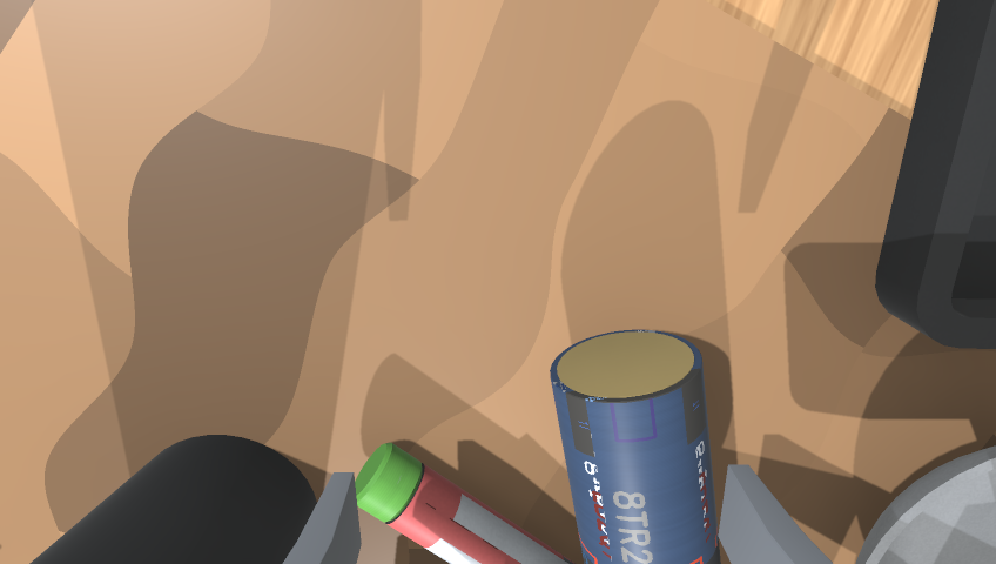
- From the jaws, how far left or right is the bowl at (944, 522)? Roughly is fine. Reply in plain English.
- That's 4in right.
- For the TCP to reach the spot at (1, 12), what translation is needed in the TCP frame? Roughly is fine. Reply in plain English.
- To get to the spot at (1, 12): 4in left, 4in up and 1in forward.
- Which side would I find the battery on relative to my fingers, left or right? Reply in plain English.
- I'm going with right.
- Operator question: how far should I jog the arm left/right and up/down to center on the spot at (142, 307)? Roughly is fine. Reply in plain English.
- 4in left and 1in up.
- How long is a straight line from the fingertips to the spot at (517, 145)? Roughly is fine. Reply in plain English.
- The fingertips are 3in from the spot at (517, 145).
